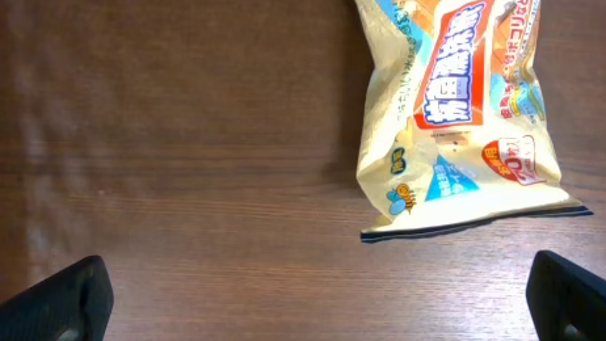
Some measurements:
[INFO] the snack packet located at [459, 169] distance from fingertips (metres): 0.181
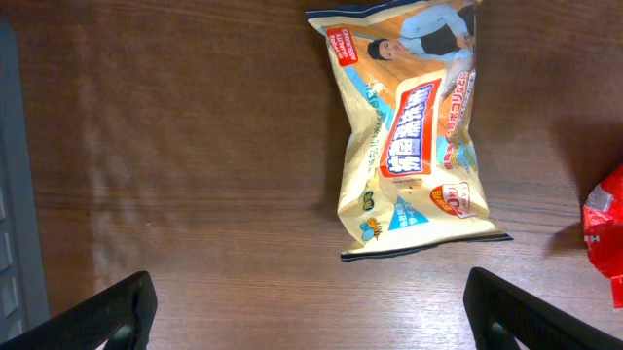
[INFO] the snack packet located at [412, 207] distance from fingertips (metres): 0.176
